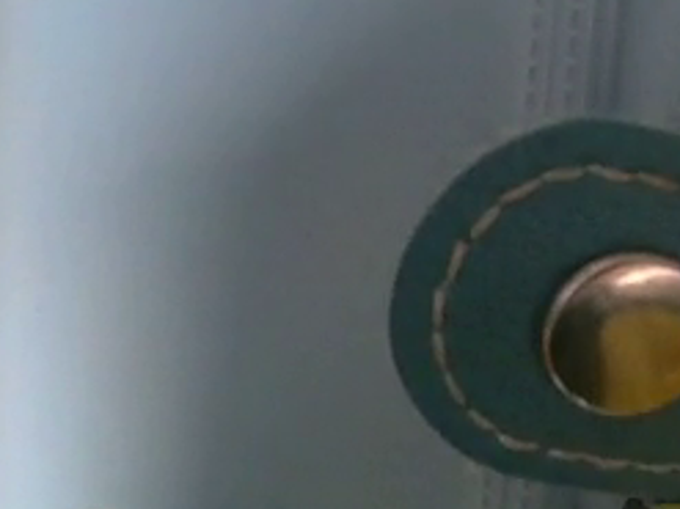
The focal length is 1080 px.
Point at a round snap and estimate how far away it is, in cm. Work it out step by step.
Pixel: (629, 337)
Edge pixels: (630, 254), (630, 414)
Size in the image = 414 − 254 = 160 px
Actual size ≈ 1.1 cm
Depth = focal length × actual size / size in the image = 1080 × 1.1 / 160 = 7.4 cm
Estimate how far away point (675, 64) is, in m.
0.083
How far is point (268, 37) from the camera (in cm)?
9.0
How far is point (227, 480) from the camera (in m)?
0.101
